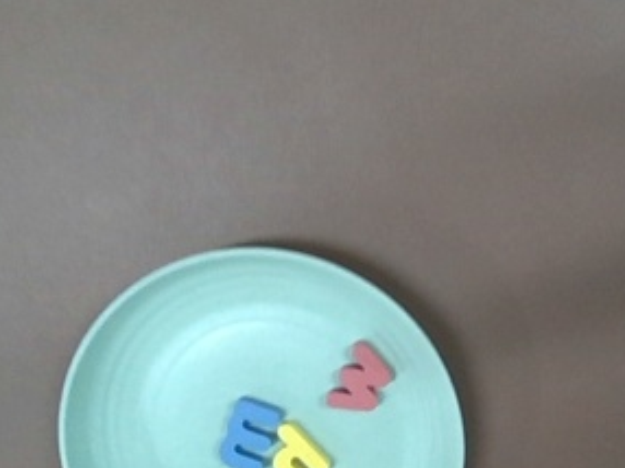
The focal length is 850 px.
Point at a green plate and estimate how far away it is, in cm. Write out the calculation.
Position in the image: (223, 326)
Edge pixels: (60, 439), (462, 439)
Apparent size = 462 - 60 = 402 px
Real size: about 19.8 cm
Depth = focal length * real size / apparent size = 850 * 19.8 / 402 = 41.9 cm
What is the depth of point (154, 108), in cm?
40.1
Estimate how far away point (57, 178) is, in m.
0.410
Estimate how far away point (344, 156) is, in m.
0.405
